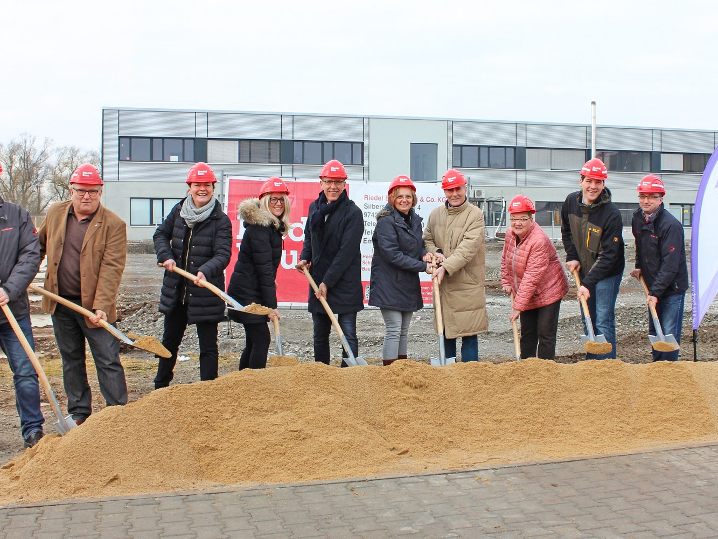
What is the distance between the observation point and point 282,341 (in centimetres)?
965

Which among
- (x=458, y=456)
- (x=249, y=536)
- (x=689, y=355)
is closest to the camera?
(x=249, y=536)

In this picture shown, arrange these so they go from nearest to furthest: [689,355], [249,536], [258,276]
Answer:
1. [249,536]
2. [258,276]
3. [689,355]

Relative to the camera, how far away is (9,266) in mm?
4951

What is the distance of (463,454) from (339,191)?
2.69m

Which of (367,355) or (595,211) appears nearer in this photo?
(595,211)

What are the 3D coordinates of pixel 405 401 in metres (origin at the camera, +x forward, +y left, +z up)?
(5.08, -0.33, -0.93)

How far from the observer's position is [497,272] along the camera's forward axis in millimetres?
22339

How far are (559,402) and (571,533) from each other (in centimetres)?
187

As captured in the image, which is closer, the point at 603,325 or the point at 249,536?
the point at 249,536

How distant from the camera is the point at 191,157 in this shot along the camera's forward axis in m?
39.3

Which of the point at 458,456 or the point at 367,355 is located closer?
the point at 458,456

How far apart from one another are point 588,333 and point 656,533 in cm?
306

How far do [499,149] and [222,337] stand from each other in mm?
35697

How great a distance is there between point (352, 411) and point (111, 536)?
1.89 meters

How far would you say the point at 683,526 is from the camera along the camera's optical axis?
11.7ft

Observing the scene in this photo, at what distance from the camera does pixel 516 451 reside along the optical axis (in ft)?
15.6

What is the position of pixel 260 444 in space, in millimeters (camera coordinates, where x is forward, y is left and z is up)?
(4479, 607, -1085)

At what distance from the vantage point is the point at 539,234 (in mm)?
6489

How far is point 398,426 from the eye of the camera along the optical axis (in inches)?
194

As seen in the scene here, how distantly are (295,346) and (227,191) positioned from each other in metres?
2.16

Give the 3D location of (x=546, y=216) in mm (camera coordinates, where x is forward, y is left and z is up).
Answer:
(39715, -10304, 2909)

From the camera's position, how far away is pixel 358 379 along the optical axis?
206 inches
